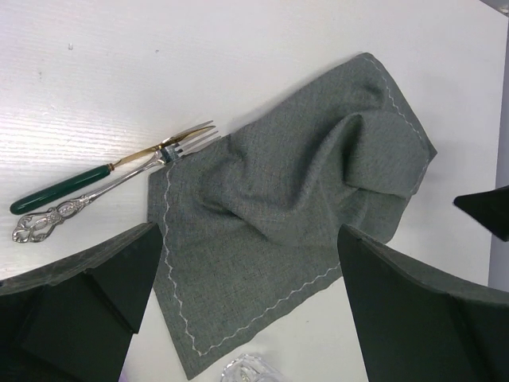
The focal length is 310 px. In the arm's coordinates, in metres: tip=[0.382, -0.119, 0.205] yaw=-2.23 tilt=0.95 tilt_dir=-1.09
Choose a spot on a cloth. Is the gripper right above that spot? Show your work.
Cloth: pixel (251, 212)
Spot straight below the gripper: (161, 200)
Offset right in the picture ≈ 0.084 m
Offset up in the picture ≈ -0.013 m
Picture right, in the arm's axes = (cos(yaw), sin(yaw)) = (cos(-2.23), sin(-2.23)) = (-0.612, -0.790)
Picture up, in the arm's axes = (-sin(yaw), cos(yaw)) = (0.790, -0.612)
Move = offset right × picture right + offset up × picture up = 0.084 × (-0.612, -0.790) + (-0.013) × (0.790, -0.612) = (-0.062, -0.058) m
New position = tip + move = (0.382, -0.119) + (-0.062, -0.058) = (0.320, -0.177) m
Length of the move = √((-0.062)² + (-0.058)²) = 0.085 m
Lined up (within 0.02 m)? 0.085 ≥ 0.02, so no
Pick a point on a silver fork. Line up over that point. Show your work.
Silver fork: pixel (36, 226)
Spot straight below the gripper: (161, 200)
Offset right in the picture ≈ -0.104 m
Offset up in the picture ≈ -0.020 m
Picture right, in the arm's axes = (cos(yaw), sin(yaw)) = (cos(-2.23), sin(-2.23)) = (-0.612, -0.790)
Picture up, in the arm's axes = (-sin(yaw), cos(yaw)) = (0.790, -0.612)
Move = offset right × picture right + offset up × picture up = -0.104 × (-0.612, -0.790) + (-0.020) × (0.790, -0.612) = (0.048, 0.094) m
New position = tip + move = (0.382, -0.119) + (0.048, 0.094) = (0.430, -0.025) m
Length of the move = √(0.048² + 0.094²) = 0.106 m
Lined up already (within 0.02 m)? 0.106 ≥ 0.02, so no
